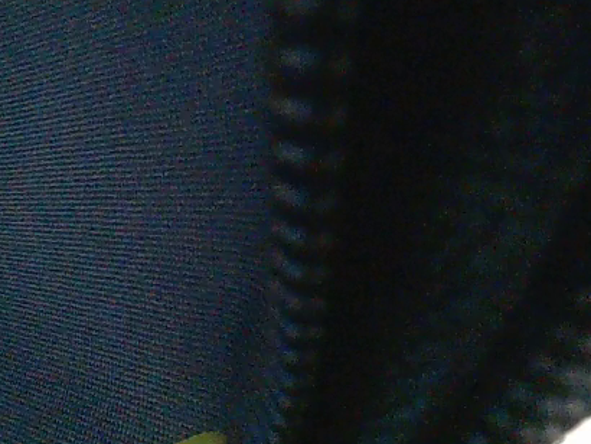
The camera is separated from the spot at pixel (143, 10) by 14 centimetres.
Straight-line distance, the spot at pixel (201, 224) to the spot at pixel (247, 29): 4 centimetres.
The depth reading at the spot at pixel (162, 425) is 13 centimetres.
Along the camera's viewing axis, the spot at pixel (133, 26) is 14 centimetres out.
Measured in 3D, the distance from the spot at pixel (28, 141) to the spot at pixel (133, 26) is 4 centimetres.
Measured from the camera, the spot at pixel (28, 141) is 15 centimetres away.
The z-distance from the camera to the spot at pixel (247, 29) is 13 centimetres.
